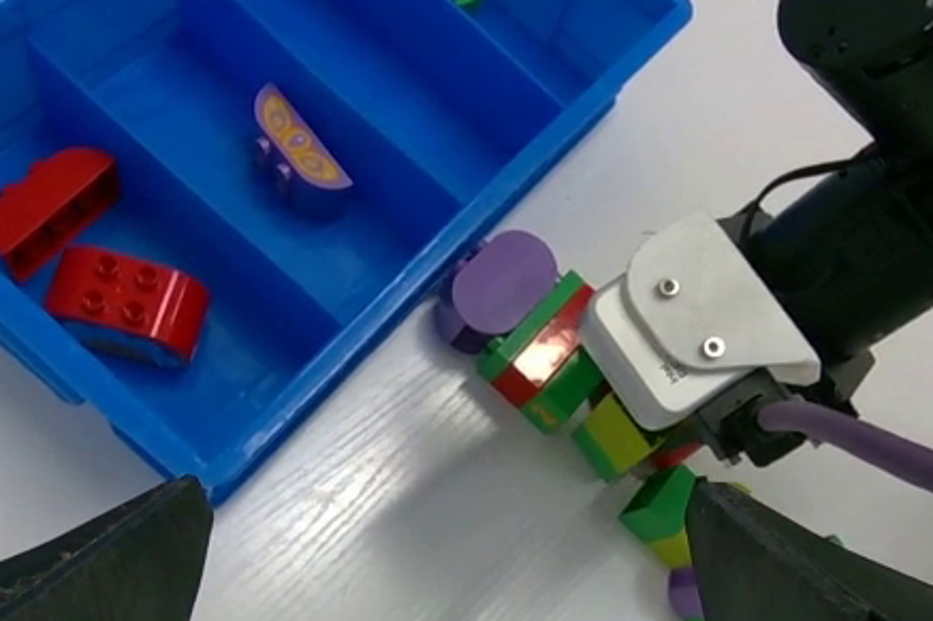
In order to align with the green brick at (504,353), should the arm translate left or right? Answer: right
In order to align with the red lego at (135,310), should the arm translate left or right? Answer: left
find the forward offset of the green brick at (504,353) from the fingertips along the gripper's pointing direction Answer: 18.9cm
